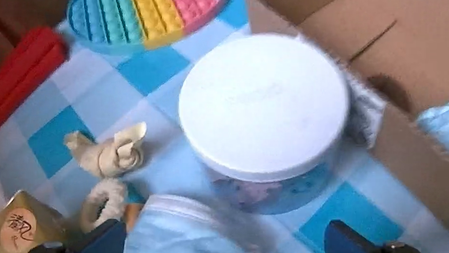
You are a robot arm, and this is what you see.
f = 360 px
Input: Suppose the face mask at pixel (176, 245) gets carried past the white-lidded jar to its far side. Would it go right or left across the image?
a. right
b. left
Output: a. right
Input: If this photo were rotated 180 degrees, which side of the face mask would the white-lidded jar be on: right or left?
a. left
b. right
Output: a. left
